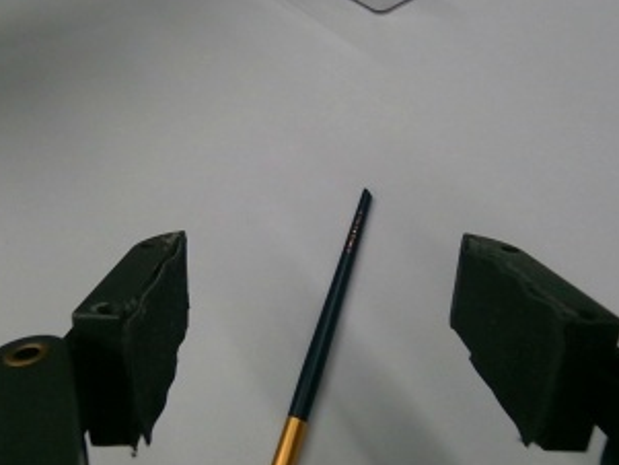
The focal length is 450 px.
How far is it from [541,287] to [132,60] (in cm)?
31.3

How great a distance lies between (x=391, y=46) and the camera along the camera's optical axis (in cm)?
27.9

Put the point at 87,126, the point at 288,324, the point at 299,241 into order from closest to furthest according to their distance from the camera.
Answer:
the point at 288,324
the point at 299,241
the point at 87,126

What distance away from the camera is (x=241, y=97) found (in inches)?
10.64

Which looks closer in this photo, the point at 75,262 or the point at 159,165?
the point at 75,262

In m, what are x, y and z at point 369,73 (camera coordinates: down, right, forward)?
(-0.095, 0.035, 0.268)

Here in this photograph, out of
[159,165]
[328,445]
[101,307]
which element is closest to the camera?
[101,307]

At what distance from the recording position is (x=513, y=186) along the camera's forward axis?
0.210 meters

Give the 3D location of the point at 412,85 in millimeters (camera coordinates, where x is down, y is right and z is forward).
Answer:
(-83, 58, 257)

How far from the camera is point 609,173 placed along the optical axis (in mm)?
208

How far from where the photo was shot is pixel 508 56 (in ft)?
0.854

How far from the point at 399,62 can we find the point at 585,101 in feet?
0.324

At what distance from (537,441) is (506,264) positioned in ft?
0.099

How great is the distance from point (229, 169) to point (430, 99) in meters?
0.116

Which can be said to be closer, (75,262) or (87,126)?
(75,262)

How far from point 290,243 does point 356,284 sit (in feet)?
0.121

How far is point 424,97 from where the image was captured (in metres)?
0.250

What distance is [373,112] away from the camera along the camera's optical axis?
249 millimetres

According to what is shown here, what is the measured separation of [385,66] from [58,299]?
0.721 feet

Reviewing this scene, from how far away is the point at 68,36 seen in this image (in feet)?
1.114

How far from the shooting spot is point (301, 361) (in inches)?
6.96

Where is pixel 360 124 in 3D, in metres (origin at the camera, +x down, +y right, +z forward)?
(-0.059, 0.027, 0.245)

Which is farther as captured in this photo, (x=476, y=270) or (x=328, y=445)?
(x=328, y=445)
